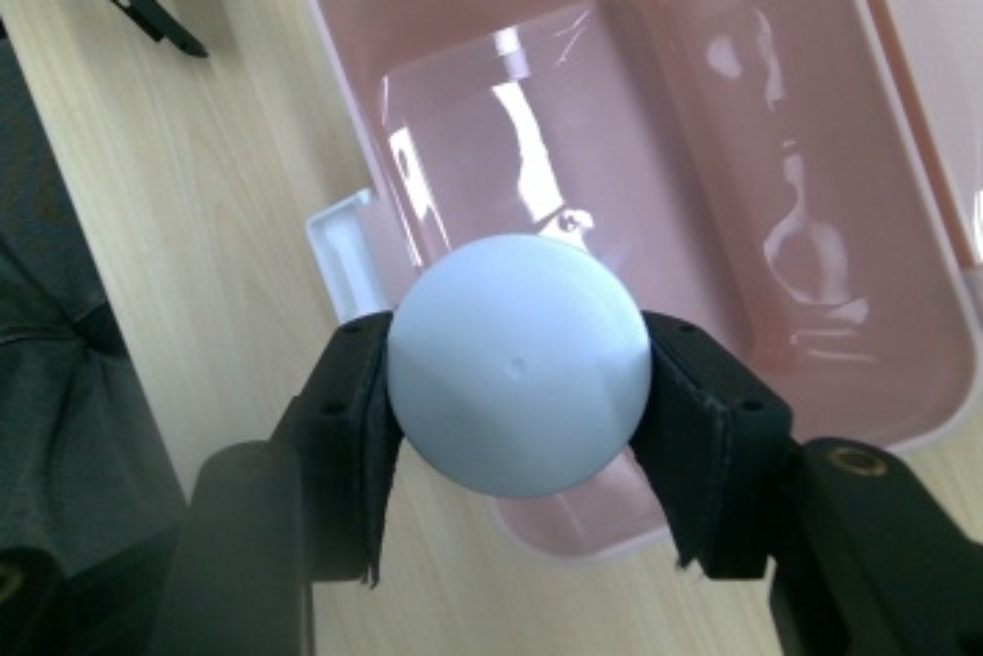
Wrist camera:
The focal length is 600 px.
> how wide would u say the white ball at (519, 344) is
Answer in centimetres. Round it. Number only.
4
